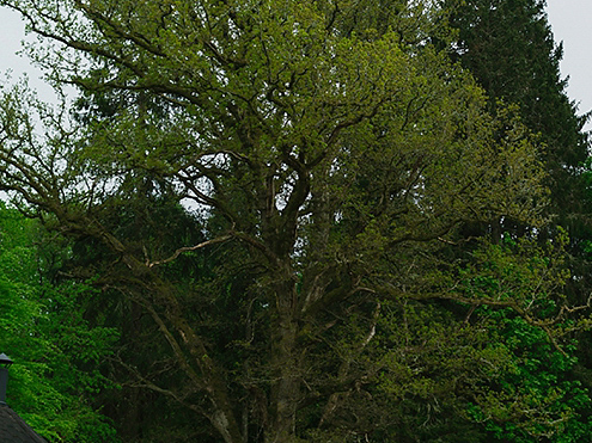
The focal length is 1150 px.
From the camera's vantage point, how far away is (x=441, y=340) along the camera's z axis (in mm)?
23864

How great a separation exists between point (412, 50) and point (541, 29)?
13835mm

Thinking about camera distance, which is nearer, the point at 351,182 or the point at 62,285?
the point at 351,182

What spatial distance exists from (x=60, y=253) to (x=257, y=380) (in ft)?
49.4

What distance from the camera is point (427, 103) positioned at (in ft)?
76.1

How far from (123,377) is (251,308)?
17.6 ft

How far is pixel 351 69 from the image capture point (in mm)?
21744

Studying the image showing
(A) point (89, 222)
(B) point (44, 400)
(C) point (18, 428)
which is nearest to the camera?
(C) point (18, 428)

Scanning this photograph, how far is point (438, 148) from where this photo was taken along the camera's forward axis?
23005mm

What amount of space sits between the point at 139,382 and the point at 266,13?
380 inches

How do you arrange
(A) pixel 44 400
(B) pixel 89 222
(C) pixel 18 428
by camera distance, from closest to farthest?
(C) pixel 18 428 < (B) pixel 89 222 < (A) pixel 44 400

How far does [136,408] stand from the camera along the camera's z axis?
35294mm

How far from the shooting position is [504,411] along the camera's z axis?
23.4m

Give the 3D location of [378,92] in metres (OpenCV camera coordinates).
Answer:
(1.57, -2.46, 21.80)

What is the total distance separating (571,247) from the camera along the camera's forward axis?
35.9 m

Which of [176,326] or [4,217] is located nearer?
[176,326]

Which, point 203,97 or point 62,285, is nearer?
point 203,97

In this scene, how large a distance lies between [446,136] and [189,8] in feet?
18.7

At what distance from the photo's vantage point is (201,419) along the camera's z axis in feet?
111

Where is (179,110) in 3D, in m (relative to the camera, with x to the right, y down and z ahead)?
(-2.75, -2.67, 28.01)

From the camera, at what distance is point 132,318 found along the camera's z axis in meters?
34.7

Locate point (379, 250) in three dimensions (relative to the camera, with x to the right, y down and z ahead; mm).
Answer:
(1714, 585, 23483)

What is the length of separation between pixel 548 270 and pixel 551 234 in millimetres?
10728
